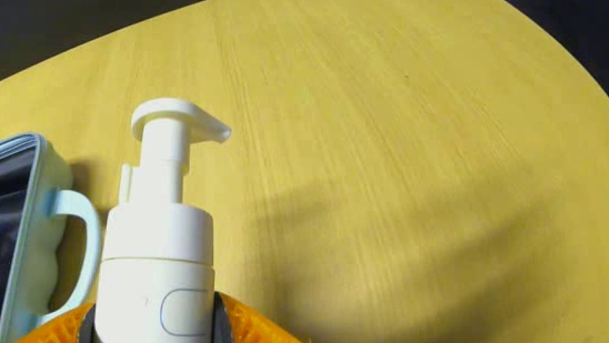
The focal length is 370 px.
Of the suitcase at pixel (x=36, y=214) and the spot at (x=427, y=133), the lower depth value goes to the suitcase at pixel (x=36, y=214).
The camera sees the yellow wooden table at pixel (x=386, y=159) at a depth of 32 cm.
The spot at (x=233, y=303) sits 13 cm from the camera.
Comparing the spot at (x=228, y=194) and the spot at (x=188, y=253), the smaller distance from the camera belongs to the spot at (x=188, y=253).
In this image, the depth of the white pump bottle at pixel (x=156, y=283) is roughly 11 cm.
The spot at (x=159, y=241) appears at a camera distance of 11 cm.
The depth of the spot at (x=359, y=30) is 45 cm.
